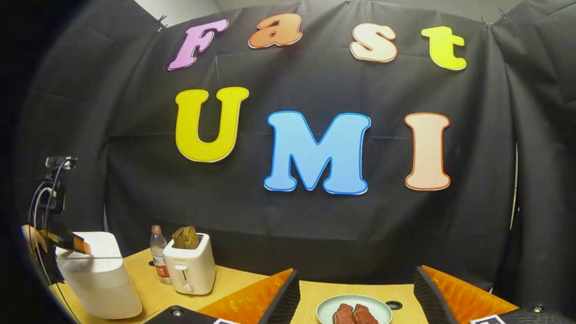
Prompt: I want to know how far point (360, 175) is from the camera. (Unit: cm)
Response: ~76 centimetres

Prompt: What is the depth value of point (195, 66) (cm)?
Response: ~94 centimetres

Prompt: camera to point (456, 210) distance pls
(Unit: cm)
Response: ~65 centimetres

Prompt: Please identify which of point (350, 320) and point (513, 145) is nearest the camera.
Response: point (350, 320)

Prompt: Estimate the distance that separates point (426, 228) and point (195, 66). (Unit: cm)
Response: ~124 centimetres

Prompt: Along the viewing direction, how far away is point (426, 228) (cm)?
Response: ~67 centimetres

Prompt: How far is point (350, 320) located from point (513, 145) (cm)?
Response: ~84 centimetres

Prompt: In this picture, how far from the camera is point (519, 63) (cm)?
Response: ~45 centimetres

